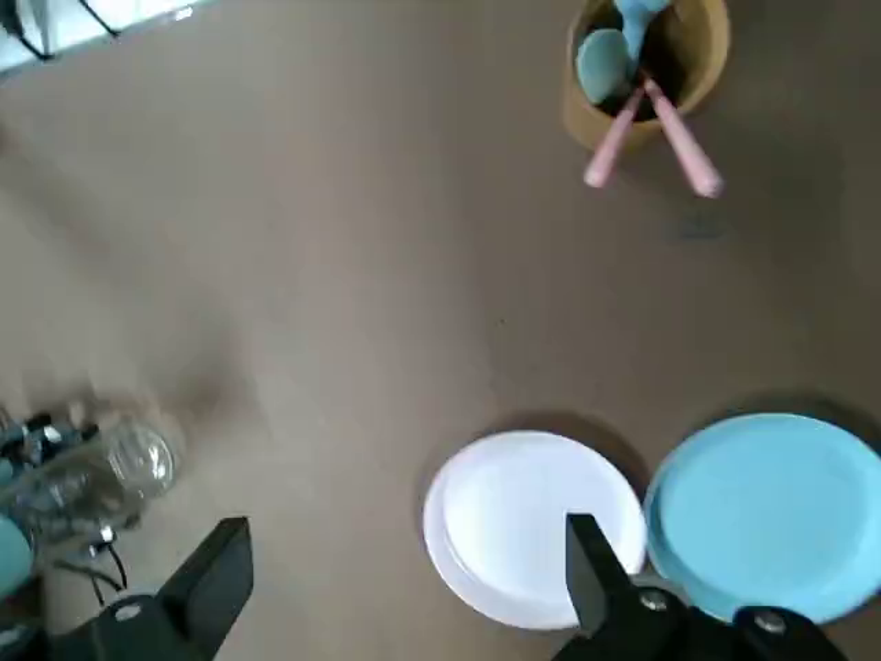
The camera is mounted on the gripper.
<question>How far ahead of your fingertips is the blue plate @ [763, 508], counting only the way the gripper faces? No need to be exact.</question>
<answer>26 centimetres</answer>
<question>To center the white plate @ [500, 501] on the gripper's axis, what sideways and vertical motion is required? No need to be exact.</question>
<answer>6 centimetres right, 13 centimetres down</answer>
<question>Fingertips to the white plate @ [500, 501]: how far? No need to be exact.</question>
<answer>33 centimetres</answer>
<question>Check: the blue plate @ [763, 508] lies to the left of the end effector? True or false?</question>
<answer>false</answer>
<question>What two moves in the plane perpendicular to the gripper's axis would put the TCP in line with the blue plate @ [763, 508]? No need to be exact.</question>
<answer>26 centimetres right, 12 centimetres down</answer>
